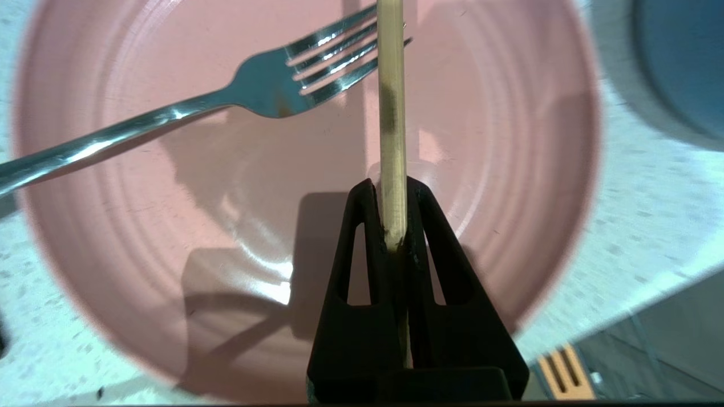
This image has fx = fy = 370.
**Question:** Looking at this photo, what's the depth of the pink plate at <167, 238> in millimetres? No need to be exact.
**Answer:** 152 millimetres.

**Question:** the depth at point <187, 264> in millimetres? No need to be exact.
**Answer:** 152 millimetres.

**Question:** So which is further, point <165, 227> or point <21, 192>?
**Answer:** Point <165, 227>.

